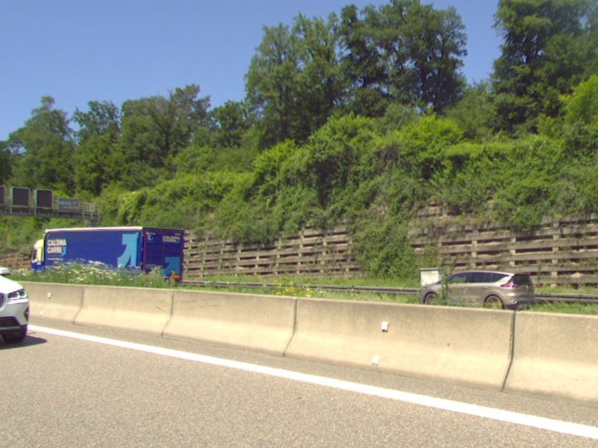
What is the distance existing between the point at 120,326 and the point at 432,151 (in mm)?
27035

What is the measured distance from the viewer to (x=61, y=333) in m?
12.6

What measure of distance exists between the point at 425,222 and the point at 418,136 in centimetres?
526

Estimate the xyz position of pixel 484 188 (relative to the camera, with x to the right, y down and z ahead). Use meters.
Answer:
(10.21, -1.92, 33.57)

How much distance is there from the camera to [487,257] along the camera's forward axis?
106 ft

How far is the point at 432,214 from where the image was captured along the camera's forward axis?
36206mm

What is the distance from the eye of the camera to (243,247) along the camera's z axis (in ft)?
161

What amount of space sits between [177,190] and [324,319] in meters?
50.7

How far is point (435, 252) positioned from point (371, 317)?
1102 inches

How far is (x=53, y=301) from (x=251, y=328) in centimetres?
743

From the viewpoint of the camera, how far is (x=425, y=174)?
37.1m

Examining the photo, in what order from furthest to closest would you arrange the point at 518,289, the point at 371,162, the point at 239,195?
1. the point at 239,195
2. the point at 371,162
3. the point at 518,289

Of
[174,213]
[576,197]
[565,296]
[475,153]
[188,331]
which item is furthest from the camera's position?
[174,213]

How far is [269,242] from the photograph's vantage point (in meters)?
46.6

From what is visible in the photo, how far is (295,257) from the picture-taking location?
4454cm

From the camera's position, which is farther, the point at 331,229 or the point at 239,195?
the point at 239,195

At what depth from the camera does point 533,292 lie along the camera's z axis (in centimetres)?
2068

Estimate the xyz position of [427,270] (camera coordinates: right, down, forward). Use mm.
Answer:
(7062, 2533, 33872)

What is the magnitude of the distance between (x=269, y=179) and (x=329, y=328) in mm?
41197

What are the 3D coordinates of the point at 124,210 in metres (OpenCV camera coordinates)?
(-16.82, -1.19, 64.22)

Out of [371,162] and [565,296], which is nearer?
[565,296]

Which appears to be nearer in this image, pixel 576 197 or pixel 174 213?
pixel 576 197

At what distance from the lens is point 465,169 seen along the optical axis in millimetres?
34903
